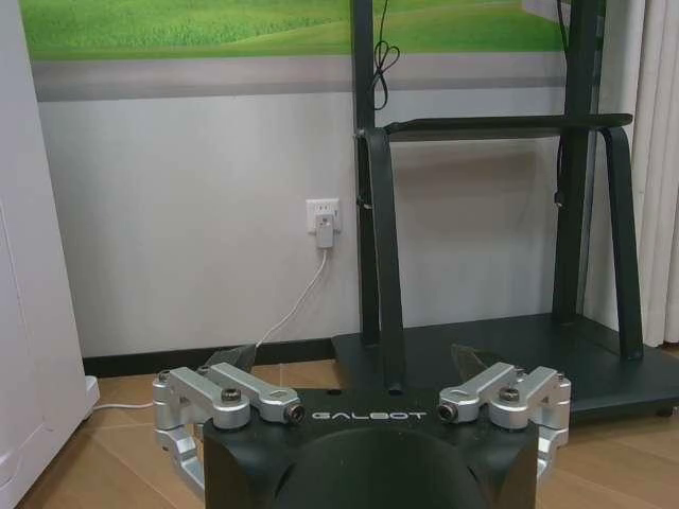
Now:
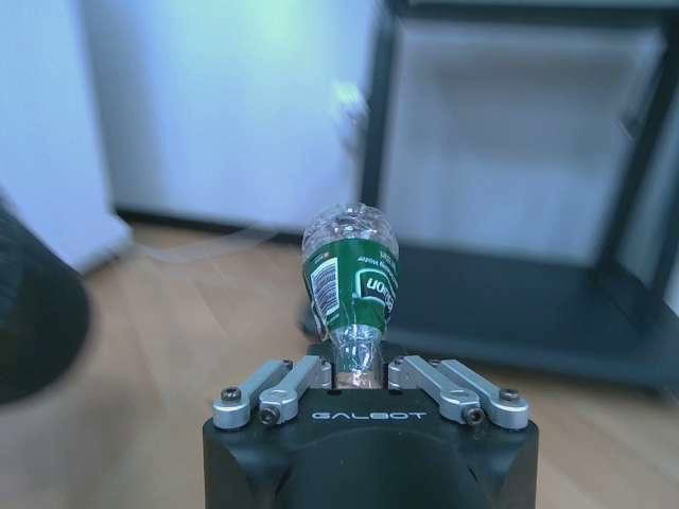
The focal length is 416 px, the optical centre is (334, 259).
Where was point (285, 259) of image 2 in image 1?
[277, 375]
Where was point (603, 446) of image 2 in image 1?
[663, 470]
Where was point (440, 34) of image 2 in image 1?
[392, 146]
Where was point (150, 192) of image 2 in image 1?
[100, 337]
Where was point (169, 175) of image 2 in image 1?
[124, 313]
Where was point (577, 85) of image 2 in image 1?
[503, 174]
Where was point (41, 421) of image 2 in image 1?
out of view
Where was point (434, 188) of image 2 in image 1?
[407, 275]
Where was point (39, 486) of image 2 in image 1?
out of view
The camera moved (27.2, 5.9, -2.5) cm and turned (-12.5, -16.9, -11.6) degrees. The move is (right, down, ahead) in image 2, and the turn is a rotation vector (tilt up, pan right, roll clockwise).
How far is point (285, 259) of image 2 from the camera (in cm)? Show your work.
In image 1: (277, 375)
Lens distortion: small
With the camera's turn undone = (277, 375) rotated by (12.5, 16.9, 11.6) degrees = (388, 280)
Parallax in x = 388 - 285 = 103 px
Pixels from centre = 388 - 334 = 54 px
Depth = (focal length * move right - pixels from centre * move ahead) / parallax = (416 * 27.2 - 54 * (-2.5)) / 103 = (11315.2 - (-135)) / 103 = 11450.2 / 103 = 111.2 cm
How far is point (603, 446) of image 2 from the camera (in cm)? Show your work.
In image 1: (663, 470)
Lens distortion: small
With the camera's turn undone = (663, 470) rotated by (12.5, 16.9, 11.6) degrees = (808, 496)
Parallax in x = 808 - 603 = 205 px
Pixels from centre = 808 - 334 = 474 px
Depth = (focal length * move right - pixels from centre * move ahead) / parallax = (416 * 27.2 - 474 * (-2.5)) / 205 = (11315.2 - (-1185)) / 205 = 12500.2 / 205 = 61.0 cm
